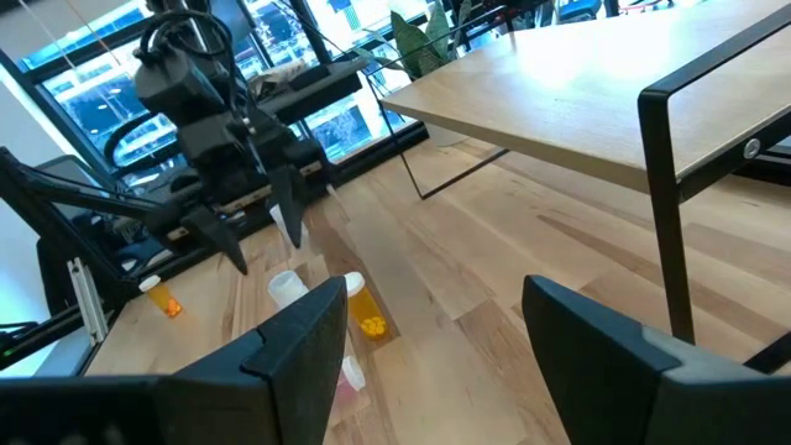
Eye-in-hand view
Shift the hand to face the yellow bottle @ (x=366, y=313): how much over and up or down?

43 millimeters left, 138 millimeters down

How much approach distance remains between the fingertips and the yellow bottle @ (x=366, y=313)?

200 millimeters

